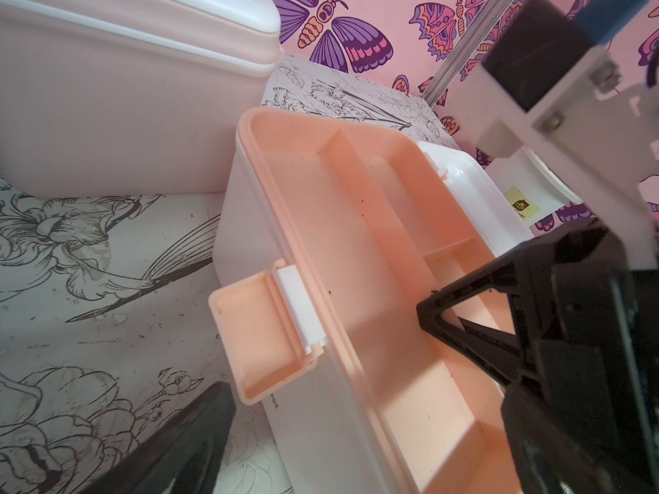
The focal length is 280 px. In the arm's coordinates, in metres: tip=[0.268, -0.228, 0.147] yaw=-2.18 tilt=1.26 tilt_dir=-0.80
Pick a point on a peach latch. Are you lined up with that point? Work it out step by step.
Peach latch: pixel (260, 337)
Going straight down, the gripper lands at: (348, 409)
Gap right in the image ≈ -0.037 m
Gap up in the image ≈ 0.020 m
Image right, in the arm's axes = (cos(yaw), sin(yaw)) = (cos(-2.18), sin(-2.18)) = (-0.572, -0.820)
Image up, in the arm's axes = (-sin(yaw), cos(yaw)) = (0.820, -0.572)
Move = gap right × image right + gap up × image up = -0.037 × (-0.572, -0.820) + 0.020 × (0.820, -0.572) = (0.038, 0.019) m
Target = tip + move = (0.268, -0.228) + (0.038, 0.019) = (0.306, -0.209) m
Length of the move = √(0.038² + 0.019²) = 0.042 m
Lined up (within 0.02 m)? 0.042 ≥ 0.02, so no
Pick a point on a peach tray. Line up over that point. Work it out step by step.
Peach tray: pixel (372, 264)
Going straight down, the gripper lands at: (348, 409)
Gap right in the image ≈ 0.024 m
Gap up in the image ≈ 0.090 m
Image right, in the arm's axes = (cos(yaw), sin(yaw)) = (cos(-2.18), sin(-2.18)) = (-0.572, -0.820)
Image up, in the arm's axes = (-sin(yaw), cos(yaw)) = (0.820, -0.572)
Move = gap right × image right + gap up × image up = 0.024 × (-0.572, -0.820) + 0.090 × (0.820, -0.572) = (0.060, -0.071) m
Target = tip + move = (0.268, -0.228) + (0.060, -0.071) = (0.328, -0.299) m
Length of the move = √(0.060² + (-0.071)²) = 0.093 m
Lined up to begin with (within 0.02 m)? 0.093 ≥ 0.02, so no
